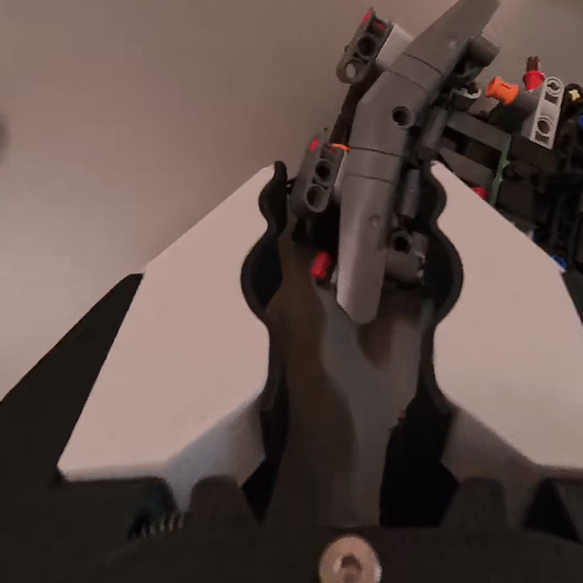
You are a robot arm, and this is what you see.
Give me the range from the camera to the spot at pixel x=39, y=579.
6.1 cm
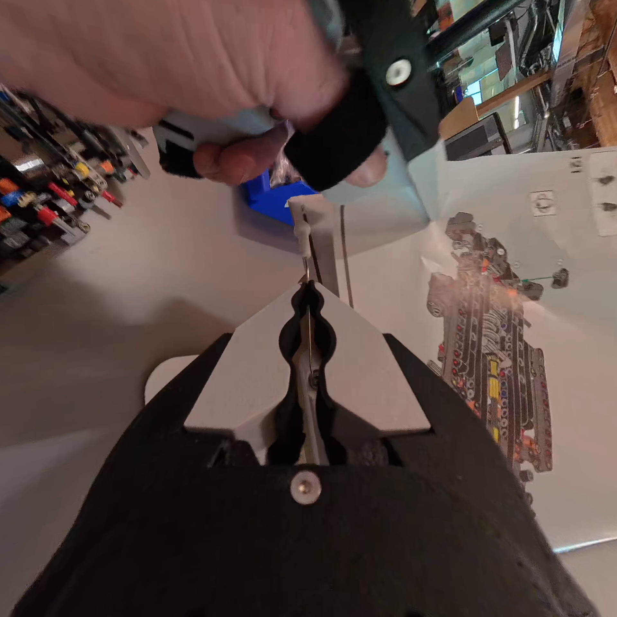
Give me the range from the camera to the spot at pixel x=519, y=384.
14.9 cm
